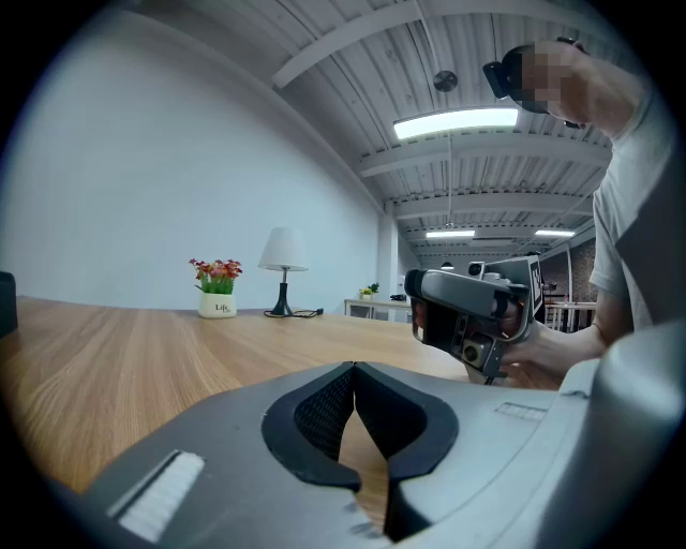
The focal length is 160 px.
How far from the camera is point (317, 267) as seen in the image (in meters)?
1.489

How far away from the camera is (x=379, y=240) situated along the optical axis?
276.6 centimetres

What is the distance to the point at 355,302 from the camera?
188.0cm

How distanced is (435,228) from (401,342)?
13.196 ft

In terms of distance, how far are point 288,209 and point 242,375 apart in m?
1.273

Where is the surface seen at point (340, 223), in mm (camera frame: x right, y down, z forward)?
(-48, -576, 1776)

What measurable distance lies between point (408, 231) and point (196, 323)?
4.245 metres

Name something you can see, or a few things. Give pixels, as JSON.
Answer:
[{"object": "ceiling strip lights", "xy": [455, 121]}]

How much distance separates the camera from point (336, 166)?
169.5cm

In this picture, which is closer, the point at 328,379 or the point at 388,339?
the point at 328,379

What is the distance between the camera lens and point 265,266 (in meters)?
0.579

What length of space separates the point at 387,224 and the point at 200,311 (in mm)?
2817

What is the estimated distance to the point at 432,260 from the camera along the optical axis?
4.096 m

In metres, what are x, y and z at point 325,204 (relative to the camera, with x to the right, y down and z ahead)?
(-0.196, -0.715, 1.559)

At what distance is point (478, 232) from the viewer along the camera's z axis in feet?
10.267

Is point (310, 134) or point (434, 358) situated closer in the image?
point (434, 358)

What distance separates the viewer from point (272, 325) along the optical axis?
413 millimetres

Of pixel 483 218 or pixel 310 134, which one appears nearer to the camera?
pixel 310 134
